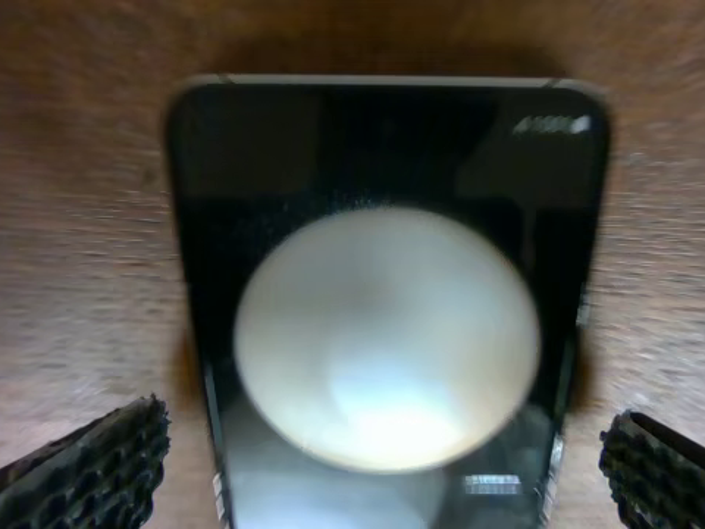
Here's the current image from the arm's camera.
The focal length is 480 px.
camera to point <87, 407> distance pls
Answer in mm. Answer in JSON.
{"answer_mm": 107}
Camera distance of point <265, 178>? Answer in mm. Answer in JSON.
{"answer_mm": 83}
What's the depth of point <523, 293> in this frame? Answer in mm. Answer in JSON.
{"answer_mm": 86}
What is the Euclidean distance between point <523, 293> and point <99, 457>? Answer in mm. Answer in JSON.
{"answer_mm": 76}
Please compute the straight-line distance between point <207, 435> and point <585, 268>. Answer in mm. Answer in JSON.
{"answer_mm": 87}
